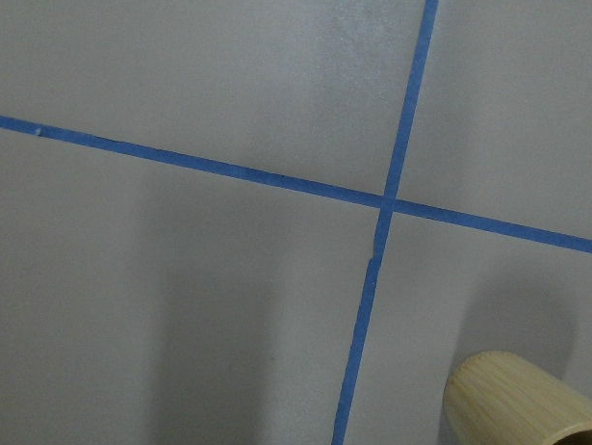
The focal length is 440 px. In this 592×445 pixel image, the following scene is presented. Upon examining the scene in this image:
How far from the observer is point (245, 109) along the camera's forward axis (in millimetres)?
355

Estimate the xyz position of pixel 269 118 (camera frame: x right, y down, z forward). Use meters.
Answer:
(-0.021, -0.083, 0.354)

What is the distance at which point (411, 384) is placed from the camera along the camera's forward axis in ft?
1.140

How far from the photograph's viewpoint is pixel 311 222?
0.352 meters

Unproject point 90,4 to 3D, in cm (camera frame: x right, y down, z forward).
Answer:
(-16.8, -17.8, 36.1)

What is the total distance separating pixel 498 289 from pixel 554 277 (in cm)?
4.5

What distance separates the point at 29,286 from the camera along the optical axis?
358 millimetres

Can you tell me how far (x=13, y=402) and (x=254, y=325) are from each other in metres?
0.204

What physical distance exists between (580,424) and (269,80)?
300 millimetres

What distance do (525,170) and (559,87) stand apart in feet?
0.235

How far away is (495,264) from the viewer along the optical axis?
1.138 feet

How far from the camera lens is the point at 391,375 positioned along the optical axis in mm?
348

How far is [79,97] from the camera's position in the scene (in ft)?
1.178

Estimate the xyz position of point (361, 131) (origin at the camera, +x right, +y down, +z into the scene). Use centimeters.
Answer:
(5.2, -7.2, 35.2)

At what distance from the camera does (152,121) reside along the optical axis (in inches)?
14.05

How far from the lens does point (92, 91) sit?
35.9 centimetres

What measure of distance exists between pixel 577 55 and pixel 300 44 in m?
0.218

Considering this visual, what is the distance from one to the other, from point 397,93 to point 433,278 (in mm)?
148
